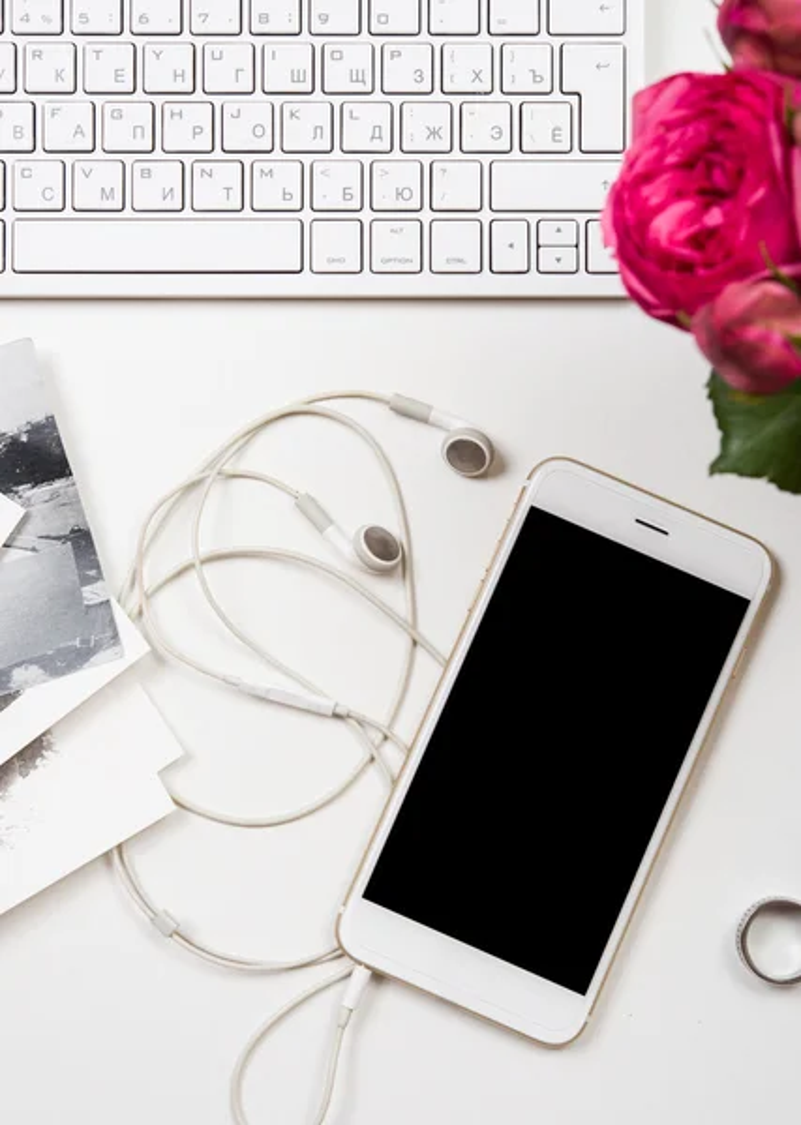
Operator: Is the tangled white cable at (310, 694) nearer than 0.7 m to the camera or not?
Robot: Yes.
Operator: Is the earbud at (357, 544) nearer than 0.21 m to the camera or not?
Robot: No.
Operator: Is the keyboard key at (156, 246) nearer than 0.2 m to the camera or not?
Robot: No.
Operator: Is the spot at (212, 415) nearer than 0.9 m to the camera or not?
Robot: Yes.
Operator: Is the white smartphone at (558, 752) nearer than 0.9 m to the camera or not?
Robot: Yes.
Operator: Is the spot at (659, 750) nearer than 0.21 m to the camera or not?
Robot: No.
